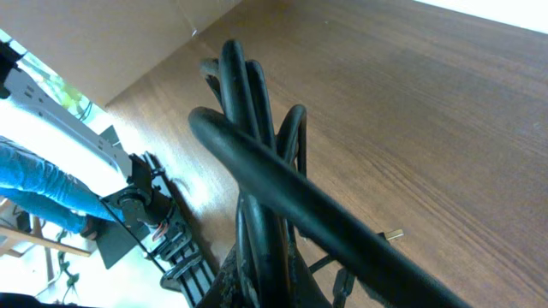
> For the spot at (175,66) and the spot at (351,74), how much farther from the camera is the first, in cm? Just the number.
27.0
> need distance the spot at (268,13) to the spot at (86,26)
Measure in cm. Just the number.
52.7
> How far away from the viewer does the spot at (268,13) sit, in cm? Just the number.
87.9
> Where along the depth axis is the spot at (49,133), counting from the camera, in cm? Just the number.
33.0
